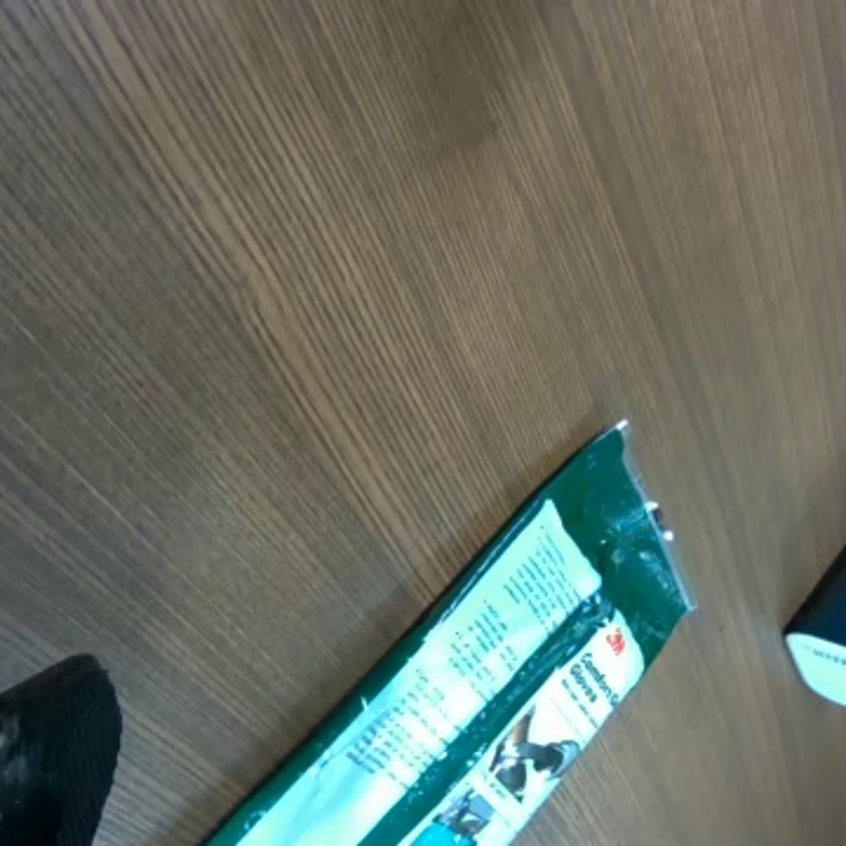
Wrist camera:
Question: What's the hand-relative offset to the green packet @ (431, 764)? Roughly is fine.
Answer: 3 centimetres to the left, 17 centimetres down, 13 centimetres forward

